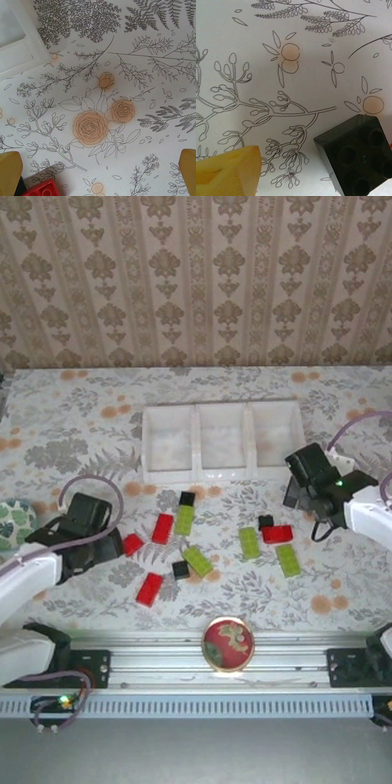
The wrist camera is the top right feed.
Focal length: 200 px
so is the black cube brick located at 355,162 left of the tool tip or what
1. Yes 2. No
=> 2. No
